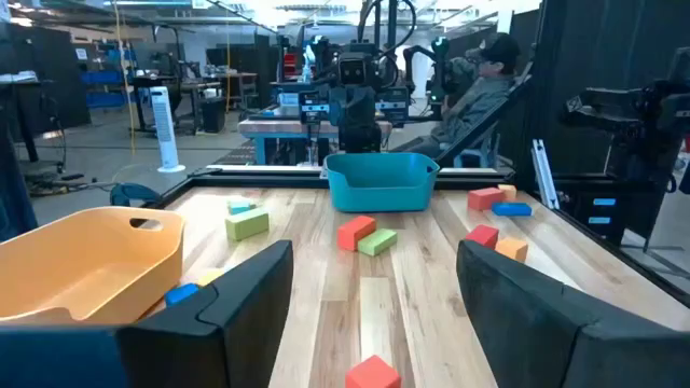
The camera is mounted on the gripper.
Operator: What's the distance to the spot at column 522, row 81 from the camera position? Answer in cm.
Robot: 68.2 cm
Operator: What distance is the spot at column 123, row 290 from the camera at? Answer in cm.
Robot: 32.2 cm
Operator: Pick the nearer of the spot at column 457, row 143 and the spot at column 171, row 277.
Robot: The spot at column 171, row 277
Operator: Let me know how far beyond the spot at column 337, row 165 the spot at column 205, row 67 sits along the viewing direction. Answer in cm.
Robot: 392.7 cm
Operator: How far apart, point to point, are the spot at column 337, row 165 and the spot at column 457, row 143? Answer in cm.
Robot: 25.4 cm
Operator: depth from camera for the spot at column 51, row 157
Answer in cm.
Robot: 379.8 cm
